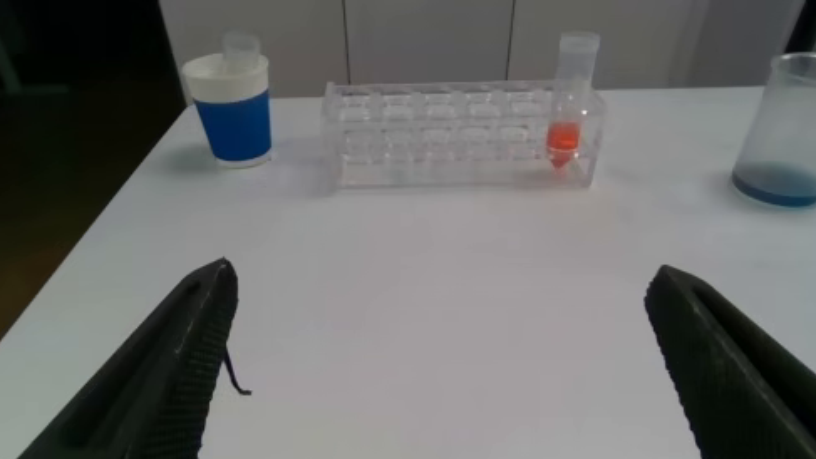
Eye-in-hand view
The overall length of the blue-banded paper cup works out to 10.7 cm.
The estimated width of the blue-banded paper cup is 6.7 cm.
